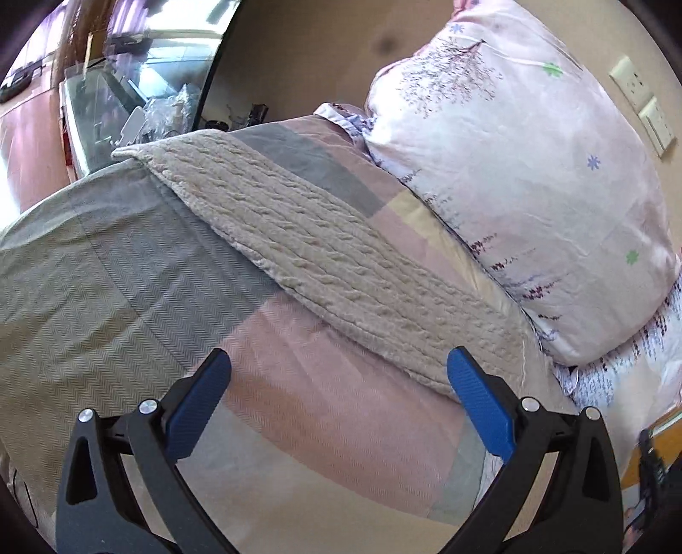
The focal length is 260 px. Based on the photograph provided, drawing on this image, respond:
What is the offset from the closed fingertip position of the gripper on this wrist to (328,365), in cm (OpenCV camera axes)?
(-0.6, 1.1, 0.4)

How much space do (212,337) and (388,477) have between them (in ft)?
0.391

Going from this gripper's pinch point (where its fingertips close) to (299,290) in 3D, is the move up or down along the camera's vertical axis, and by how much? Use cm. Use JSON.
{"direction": "up", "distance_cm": 2.9}

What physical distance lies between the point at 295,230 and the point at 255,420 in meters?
0.114

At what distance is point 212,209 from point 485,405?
162mm

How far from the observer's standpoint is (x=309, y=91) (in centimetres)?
44.7

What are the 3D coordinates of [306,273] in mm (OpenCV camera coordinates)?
(-19, -3, 150)

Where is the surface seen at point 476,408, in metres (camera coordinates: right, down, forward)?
(0.049, 0.047, 0.077)

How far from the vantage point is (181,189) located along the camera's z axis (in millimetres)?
132

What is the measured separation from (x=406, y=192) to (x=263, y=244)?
0.199m

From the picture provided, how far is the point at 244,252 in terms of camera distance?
0.449 ft

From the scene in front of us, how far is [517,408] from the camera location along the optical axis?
0.198 feet

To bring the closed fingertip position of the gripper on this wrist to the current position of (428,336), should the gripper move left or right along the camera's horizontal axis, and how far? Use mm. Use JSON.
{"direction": "right", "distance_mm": 63}

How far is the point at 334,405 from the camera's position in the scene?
0.405 ft

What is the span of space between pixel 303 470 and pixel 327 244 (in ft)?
0.443

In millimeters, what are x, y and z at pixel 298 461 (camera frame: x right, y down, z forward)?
(-19, 85, 99)

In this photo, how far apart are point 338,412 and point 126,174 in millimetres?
197

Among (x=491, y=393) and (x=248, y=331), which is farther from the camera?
(x=248, y=331)

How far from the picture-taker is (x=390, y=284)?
183 mm

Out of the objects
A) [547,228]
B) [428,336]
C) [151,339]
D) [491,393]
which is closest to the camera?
[491,393]

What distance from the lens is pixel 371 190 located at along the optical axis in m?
0.250

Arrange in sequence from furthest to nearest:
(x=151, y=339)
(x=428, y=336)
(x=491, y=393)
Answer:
(x=428, y=336)
(x=151, y=339)
(x=491, y=393)

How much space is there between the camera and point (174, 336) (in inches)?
3.97

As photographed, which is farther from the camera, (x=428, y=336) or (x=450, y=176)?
(x=450, y=176)

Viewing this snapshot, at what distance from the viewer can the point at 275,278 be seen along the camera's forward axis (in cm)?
13.9

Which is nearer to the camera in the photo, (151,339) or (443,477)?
(151,339)

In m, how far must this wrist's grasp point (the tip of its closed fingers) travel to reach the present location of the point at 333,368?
0.014
